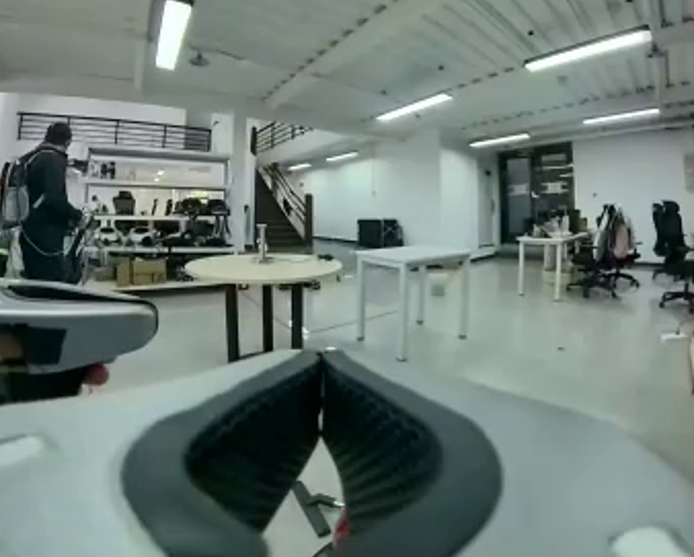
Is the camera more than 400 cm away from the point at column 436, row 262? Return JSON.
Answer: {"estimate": false}
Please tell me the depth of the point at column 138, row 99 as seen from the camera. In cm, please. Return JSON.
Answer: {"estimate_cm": 315}
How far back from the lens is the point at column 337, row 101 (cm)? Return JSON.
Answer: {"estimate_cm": 429}
